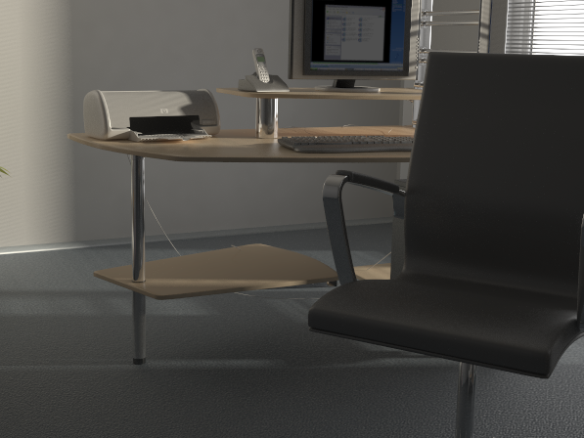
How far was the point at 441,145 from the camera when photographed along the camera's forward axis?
83.1 inches

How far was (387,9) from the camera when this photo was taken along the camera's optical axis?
10.4ft

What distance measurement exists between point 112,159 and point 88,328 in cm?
144

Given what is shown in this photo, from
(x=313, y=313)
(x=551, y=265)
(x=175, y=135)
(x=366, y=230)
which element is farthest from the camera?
(x=366, y=230)

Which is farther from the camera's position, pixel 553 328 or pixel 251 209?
pixel 251 209

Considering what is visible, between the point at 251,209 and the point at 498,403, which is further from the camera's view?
the point at 251,209

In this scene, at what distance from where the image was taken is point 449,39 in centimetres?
470

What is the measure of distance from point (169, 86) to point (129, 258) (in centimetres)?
94

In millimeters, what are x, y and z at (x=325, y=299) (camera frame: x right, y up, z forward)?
(68, -165, 1787)

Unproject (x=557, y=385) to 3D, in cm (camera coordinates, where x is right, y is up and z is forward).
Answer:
(85, -53, 279)

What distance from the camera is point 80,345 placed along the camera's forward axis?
3.05 meters

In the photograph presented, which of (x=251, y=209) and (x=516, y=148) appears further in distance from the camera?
(x=251, y=209)

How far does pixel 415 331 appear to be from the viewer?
1.65 meters

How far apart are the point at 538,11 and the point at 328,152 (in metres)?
2.03

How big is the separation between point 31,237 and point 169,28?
128cm

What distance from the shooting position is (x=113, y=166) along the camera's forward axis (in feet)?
14.7

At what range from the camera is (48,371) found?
2.81 m

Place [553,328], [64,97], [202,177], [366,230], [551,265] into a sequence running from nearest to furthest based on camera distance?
[553,328] → [551,265] → [64,97] → [202,177] → [366,230]

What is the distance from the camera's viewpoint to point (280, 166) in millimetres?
4909

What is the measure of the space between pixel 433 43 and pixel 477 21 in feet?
5.48

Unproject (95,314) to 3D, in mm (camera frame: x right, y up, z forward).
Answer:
(-767, -371, 3397)

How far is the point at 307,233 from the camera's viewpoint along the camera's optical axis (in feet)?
16.2

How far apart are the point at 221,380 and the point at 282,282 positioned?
0.38m
